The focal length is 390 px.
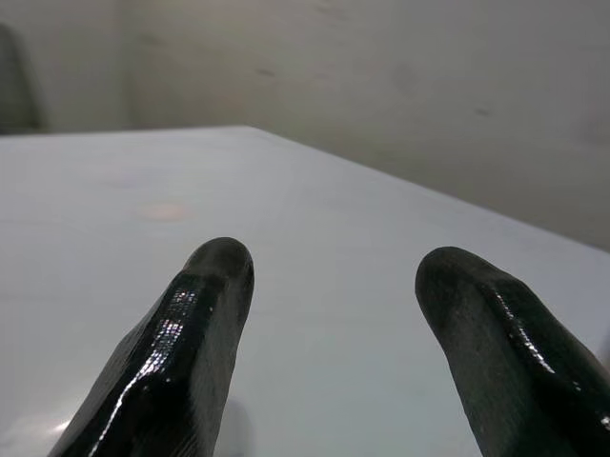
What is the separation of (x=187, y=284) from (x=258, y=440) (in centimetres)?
16.2

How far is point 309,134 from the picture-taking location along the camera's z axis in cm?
102.1

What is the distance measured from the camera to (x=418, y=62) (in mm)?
803

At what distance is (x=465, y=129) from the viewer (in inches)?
31.78

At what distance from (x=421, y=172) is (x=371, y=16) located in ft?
1.147

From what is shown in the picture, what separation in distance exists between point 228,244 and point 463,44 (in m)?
0.857

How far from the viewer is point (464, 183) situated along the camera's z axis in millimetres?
823

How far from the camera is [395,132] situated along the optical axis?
85.2 cm

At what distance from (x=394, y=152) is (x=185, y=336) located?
0.849 metres

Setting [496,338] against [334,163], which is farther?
[334,163]

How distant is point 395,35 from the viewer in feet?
2.656

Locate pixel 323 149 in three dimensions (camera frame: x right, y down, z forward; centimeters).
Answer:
(3.9, -19.9, 99.4)

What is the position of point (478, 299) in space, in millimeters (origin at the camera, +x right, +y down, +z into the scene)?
(33, 14, 74)

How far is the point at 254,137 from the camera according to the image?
0.831 meters

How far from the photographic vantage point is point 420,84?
809mm

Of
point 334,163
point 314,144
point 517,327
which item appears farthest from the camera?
point 314,144

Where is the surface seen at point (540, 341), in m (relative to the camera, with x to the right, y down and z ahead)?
(0.037, 0.018, 0.062)

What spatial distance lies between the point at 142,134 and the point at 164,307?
0.868m

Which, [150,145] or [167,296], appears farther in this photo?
[150,145]

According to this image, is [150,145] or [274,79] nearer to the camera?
[150,145]

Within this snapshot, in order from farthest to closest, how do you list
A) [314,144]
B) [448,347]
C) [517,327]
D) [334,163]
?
[314,144]
[334,163]
[448,347]
[517,327]

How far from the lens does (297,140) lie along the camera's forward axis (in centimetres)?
105.6

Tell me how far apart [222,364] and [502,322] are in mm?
51
